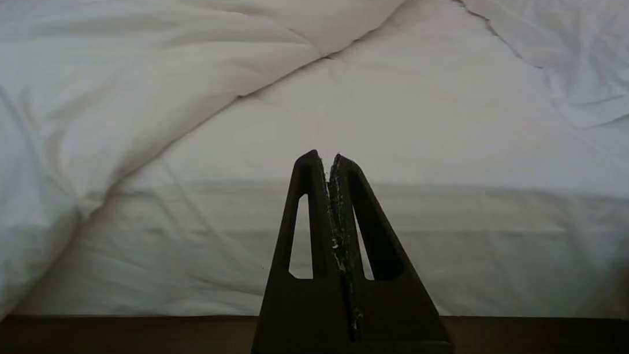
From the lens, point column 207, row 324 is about 52 centimeters away.
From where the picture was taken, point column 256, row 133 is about 46 centimeters away.
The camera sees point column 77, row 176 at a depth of 38 centimeters.
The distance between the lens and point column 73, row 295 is 49 centimeters.
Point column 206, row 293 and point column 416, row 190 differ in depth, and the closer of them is point column 416, row 190.
